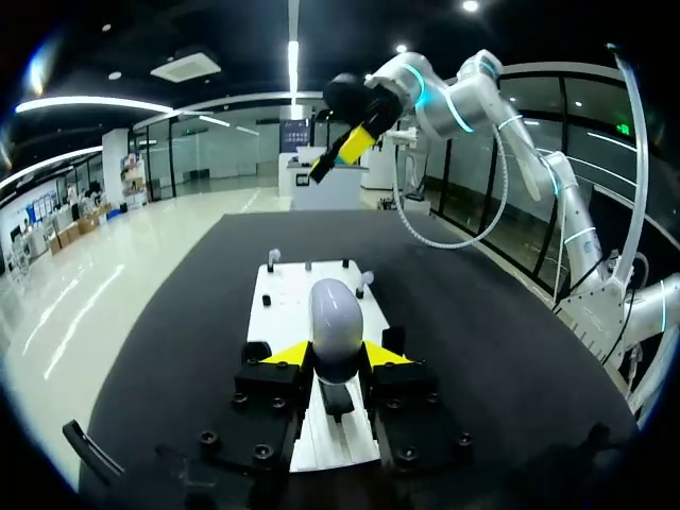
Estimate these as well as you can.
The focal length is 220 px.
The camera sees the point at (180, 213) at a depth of 2.97 metres.
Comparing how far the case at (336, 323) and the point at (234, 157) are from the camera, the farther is the point at (234, 157).
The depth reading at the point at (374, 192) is 4.16 metres.
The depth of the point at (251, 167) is 4.24 metres.
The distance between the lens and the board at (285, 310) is 0.26 metres.
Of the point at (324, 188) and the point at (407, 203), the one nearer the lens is the point at (324, 188).
